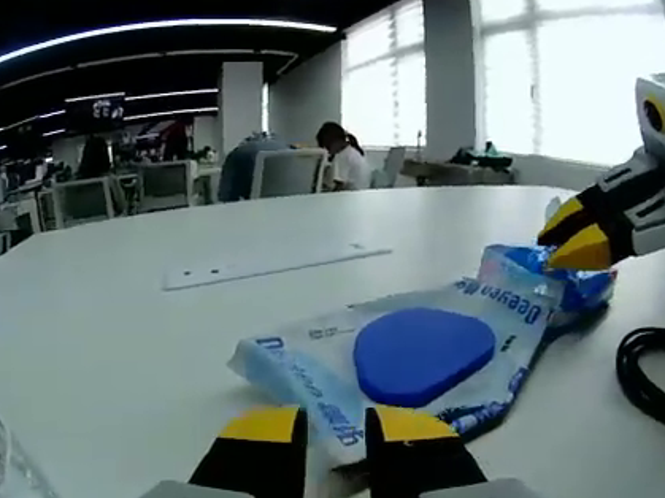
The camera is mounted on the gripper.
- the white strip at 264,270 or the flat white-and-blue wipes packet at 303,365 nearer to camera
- The flat white-and-blue wipes packet
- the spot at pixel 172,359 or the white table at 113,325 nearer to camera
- The spot at pixel 172,359
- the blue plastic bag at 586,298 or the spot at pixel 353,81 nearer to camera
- The blue plastic bag at 586,298
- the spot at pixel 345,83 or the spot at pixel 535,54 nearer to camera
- The spot at pixel 535,54
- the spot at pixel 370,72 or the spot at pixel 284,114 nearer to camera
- The spot at pixel 370,72
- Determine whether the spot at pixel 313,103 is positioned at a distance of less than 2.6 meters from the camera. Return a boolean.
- False
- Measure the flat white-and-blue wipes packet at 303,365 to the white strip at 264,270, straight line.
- 0.23 meters
